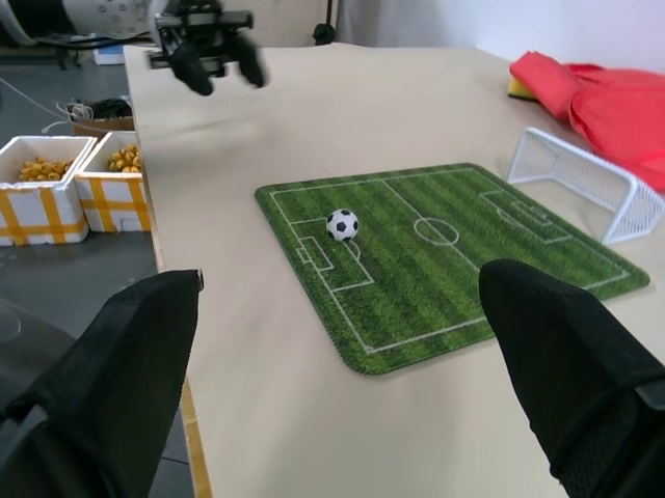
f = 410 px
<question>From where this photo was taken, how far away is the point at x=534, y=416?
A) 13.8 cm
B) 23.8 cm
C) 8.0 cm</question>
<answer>C)</answer>
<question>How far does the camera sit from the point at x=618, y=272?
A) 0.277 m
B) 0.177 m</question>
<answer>A)</answer>
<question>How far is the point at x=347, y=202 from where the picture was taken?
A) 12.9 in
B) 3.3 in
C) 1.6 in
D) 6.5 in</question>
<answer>A)</answer>
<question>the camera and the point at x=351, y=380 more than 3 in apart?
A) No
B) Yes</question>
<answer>B)</answer>
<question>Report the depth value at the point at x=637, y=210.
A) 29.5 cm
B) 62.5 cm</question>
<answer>A)</answer>
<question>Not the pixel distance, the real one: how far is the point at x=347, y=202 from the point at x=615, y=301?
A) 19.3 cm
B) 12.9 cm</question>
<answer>A)</answer>
